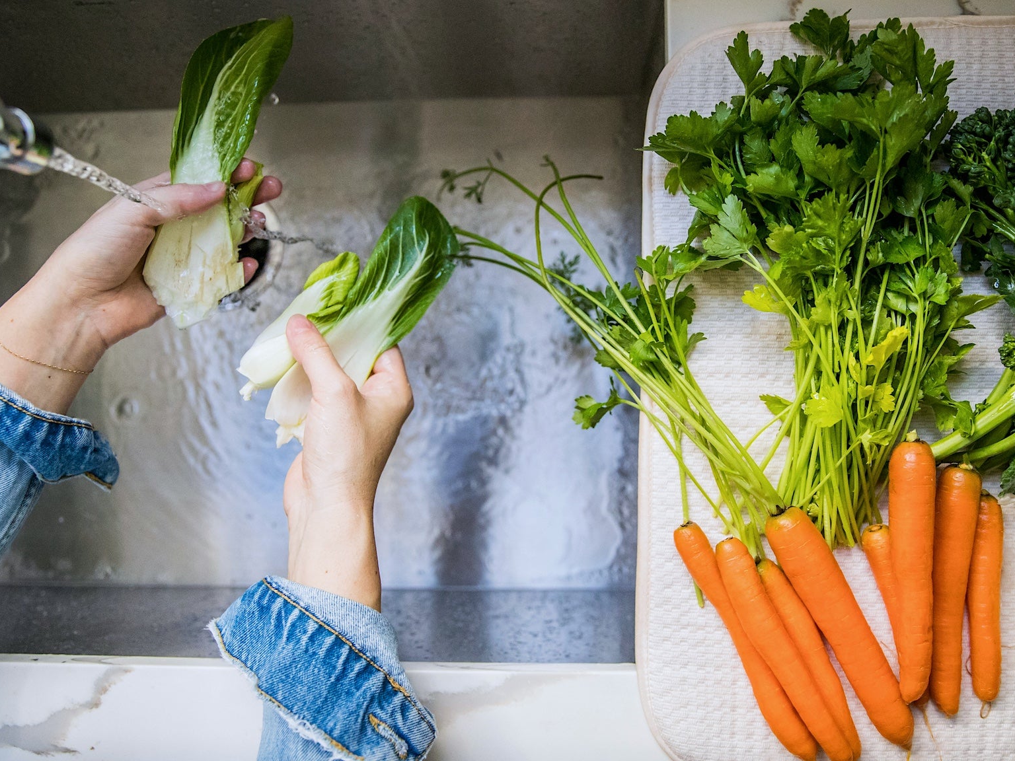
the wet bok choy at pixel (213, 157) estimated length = 17.9 centimeters
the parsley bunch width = 15.3 centimeters
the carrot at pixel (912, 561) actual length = 14.3 centimeters
